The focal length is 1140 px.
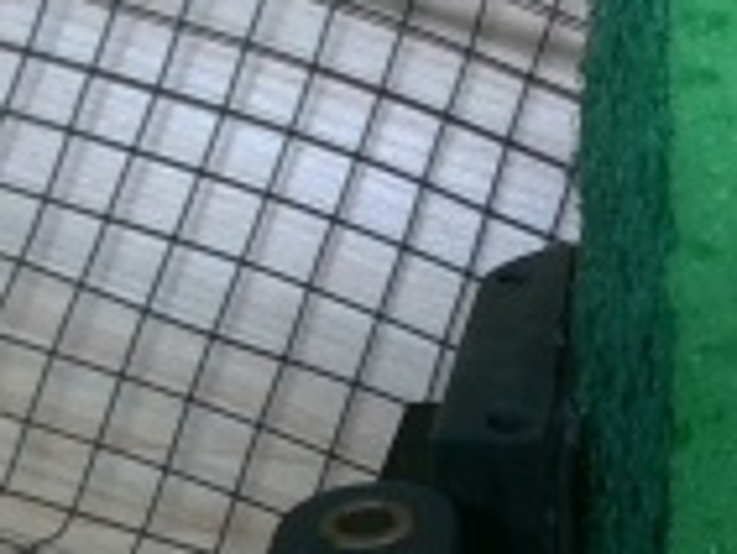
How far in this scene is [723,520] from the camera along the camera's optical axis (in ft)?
0.23

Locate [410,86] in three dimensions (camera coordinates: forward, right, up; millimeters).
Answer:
(213, 9, 35)

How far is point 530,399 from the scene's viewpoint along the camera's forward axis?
8.1 cm

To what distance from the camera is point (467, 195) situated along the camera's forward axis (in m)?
0.21

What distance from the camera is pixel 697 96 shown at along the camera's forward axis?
0.235ft

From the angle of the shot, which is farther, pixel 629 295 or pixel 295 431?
pixel 295 431

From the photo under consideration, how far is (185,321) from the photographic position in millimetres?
218

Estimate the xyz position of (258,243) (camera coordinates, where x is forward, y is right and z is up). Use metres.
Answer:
(0.216, -0.018, 0.006)

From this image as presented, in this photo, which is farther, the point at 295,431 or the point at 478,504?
the point at 295,431

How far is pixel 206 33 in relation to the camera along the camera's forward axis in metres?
0.22

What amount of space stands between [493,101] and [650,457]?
0.14 meters

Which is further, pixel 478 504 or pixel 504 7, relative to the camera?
pixel 504 7

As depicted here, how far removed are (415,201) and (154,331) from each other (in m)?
0.05

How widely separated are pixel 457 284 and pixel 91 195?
2.76 inches

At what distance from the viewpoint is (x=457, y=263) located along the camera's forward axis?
0.21 meters

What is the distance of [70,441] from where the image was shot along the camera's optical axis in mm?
221

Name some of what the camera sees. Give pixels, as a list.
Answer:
- wire basket [54,164]
